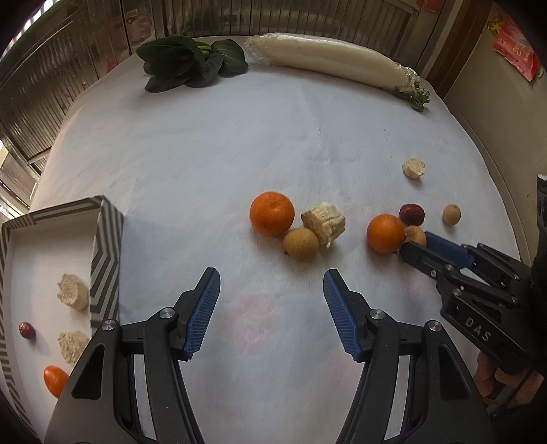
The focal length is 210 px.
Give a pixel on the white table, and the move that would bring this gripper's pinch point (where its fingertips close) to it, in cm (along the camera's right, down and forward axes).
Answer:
[239, 143], offset (-3.0, -11.3, 6.6)

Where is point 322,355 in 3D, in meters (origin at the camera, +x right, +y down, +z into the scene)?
(0.037, 0.094, 0.126)

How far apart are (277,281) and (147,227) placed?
11.3 centimetres

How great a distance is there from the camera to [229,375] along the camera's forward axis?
0.114 metres

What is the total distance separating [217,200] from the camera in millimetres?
169

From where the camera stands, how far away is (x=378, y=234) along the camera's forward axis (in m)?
0.146

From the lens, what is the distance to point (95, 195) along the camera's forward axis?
159 millimetres

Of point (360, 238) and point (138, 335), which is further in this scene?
point (360, 238)

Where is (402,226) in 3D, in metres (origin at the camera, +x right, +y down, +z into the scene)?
(0.106, 0.003, 0.146)

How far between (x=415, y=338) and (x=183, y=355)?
0.092 metres

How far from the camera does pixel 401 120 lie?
255 millimetres

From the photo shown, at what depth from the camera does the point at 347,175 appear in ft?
0.632

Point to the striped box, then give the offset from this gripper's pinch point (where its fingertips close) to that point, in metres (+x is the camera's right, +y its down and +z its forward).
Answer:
(103, 253), offset (-0.120, -0.013, -0.016)

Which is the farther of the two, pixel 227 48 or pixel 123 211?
pixel 227 48

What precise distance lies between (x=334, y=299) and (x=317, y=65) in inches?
13.26

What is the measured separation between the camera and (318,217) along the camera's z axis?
14.1 centimetres

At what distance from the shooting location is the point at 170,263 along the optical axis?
143mm

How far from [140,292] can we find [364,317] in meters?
0.149

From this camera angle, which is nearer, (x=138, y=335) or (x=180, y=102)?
(x=138, y=335)
